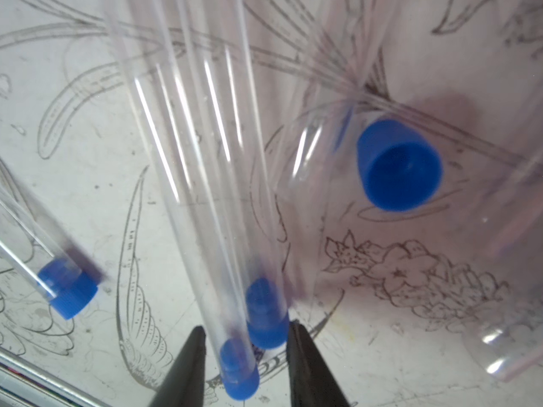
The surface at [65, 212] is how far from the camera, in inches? About 4.1 inches.
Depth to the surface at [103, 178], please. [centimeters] About 9.5 centimeters.
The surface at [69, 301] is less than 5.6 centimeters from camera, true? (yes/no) No.
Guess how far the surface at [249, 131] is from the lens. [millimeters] About 81 millimeters.
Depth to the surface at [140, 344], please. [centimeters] About 13.9 centimeters.
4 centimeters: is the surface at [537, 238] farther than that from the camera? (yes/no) Yes.
